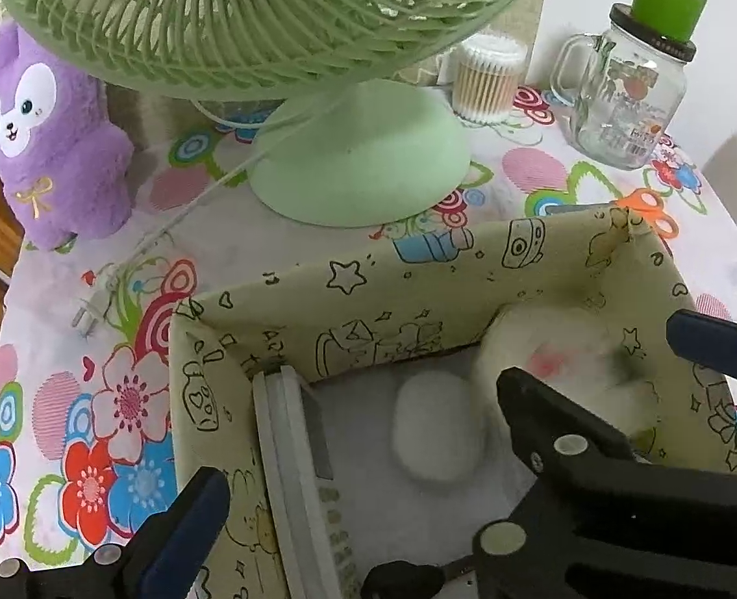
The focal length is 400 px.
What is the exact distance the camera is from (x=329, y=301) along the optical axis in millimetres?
139

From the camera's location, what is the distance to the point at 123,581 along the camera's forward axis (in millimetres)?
57

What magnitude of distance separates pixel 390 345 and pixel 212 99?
0.148 meters

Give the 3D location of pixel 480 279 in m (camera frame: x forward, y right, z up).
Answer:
(0.149, 0.043, 0.009)

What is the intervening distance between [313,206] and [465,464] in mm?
189

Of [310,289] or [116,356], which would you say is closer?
[310,289]

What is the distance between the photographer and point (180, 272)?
0.258m

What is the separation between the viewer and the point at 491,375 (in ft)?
0.520

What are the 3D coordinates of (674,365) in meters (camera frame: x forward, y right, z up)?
(0.127, 0.126, -0.022)

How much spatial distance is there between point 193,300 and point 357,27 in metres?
0.112

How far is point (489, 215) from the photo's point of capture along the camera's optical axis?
10.50 inches

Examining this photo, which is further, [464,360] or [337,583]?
[464,360]

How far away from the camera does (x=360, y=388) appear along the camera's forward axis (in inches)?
7.89

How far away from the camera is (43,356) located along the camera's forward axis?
0.766 feet

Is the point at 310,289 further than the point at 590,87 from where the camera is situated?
No

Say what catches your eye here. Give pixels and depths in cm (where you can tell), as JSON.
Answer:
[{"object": "black key", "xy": [399, 583], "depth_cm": 14.7}, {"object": "round box", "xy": [559, 355], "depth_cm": 15.9}, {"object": "pale green fabric box", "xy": [395, 291], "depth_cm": 14.3}, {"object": "purple plush toy", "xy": [51, 134]}, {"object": "white remote control", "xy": [311, 531], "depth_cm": 13.3}]

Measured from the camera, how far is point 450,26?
13.7cm

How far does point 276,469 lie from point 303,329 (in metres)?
0.057
